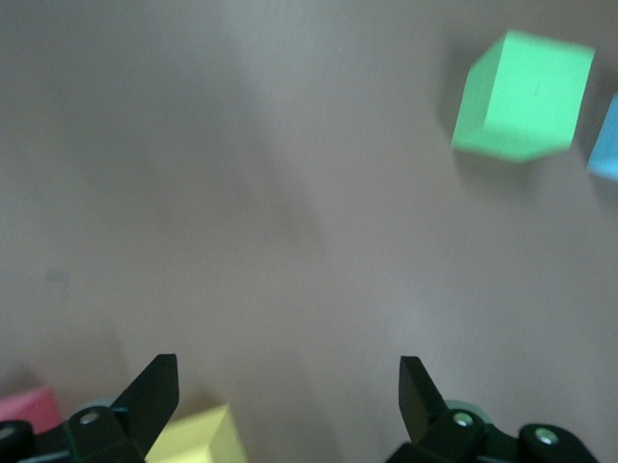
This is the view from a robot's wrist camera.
If this photo were flipped horizontally, would the yellow block at 203,438 appear on the left or right side of the gripper?
A) left
B) right
B
Suppose the image were accidentally flipped horizontally. Would the yellow block at 203,438 then show up to the left or right of the green block at 524,89?
A) left
B) right
B
In standard image coordinates, where y grows downward, which of the green block at 524,89 or the yellow block at 203,438 has the larger y value?
A) the yellow block
B) the green block
A
